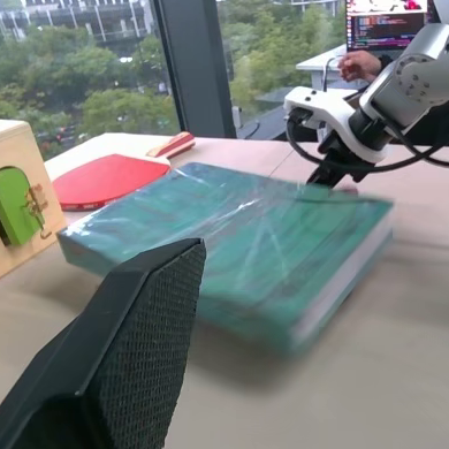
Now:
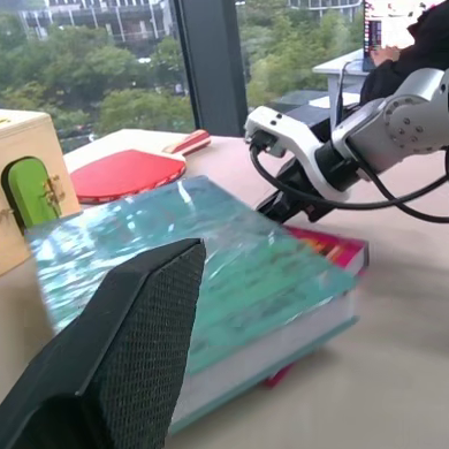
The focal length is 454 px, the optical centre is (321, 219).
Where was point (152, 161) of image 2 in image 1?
[136, 166]
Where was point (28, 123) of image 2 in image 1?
[6, 132]
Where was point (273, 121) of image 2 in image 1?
moved
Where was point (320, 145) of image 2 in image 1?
moved
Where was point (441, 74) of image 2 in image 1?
moved
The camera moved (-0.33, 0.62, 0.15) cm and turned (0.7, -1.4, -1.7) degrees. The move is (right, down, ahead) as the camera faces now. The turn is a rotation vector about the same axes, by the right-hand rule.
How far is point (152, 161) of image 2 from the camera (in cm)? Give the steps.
Match in image 1: (136, 166)
Lens distortion: small
Without the rotation = (136, 166) rotated by (-0.7, 1.4, 1.7) degrees = (151, 167)
Shift in y = 167 - 161 = 6 px, too small to triangulate
Estimated depth ≈ 59.6 cm
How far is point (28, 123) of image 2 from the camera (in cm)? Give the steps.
Match in image 1: (6, 132)
Lens distortion: too large to triangulate
Estimated depth ≈ 39.1 cm
